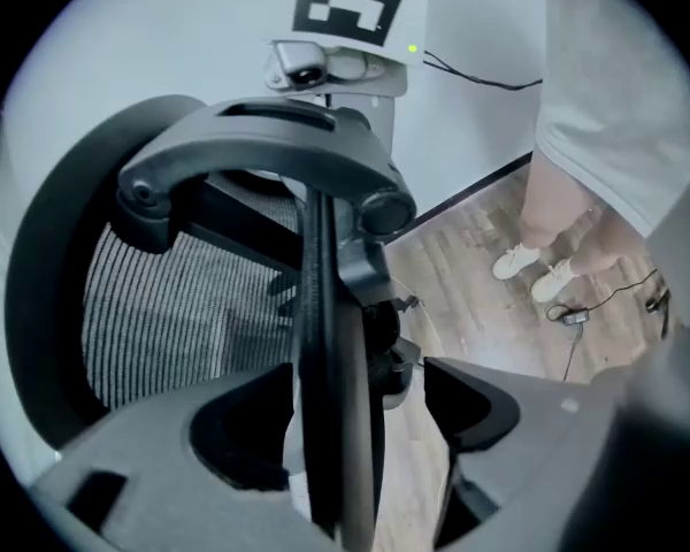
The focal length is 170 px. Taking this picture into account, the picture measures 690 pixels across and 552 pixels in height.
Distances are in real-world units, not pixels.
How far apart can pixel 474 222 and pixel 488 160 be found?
449mm

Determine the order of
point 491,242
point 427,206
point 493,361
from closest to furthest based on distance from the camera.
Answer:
point 493,361, point 491,242, point 427,206

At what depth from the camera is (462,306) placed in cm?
82.3

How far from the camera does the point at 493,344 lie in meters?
0.66

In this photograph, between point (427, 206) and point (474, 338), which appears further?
point (427, 206)

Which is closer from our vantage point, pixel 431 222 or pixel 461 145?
pixel 461 145

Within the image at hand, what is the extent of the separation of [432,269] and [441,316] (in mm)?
296

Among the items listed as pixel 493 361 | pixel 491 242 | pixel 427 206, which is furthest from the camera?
pixel 427 206

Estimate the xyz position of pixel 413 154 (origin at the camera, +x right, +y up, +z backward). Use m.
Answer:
(0.357, 0.651, -0.782)

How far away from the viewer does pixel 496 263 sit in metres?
0.74

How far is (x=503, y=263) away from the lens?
2.320 ft

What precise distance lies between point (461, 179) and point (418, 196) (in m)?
0.33

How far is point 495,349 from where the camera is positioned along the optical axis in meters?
0.65

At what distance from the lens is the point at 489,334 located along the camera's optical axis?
0.69 meters

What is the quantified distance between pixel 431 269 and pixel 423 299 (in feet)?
0.64

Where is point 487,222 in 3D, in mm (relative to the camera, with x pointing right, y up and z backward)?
(850, 331, -842)

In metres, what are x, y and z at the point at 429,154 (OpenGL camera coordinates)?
(0.455, 0.672, -0.784)

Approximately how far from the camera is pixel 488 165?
82.3 centimetres

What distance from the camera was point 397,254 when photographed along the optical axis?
121.9cm

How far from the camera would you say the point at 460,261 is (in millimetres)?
901

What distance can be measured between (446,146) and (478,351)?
111.8cm

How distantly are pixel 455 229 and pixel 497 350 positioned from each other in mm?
743
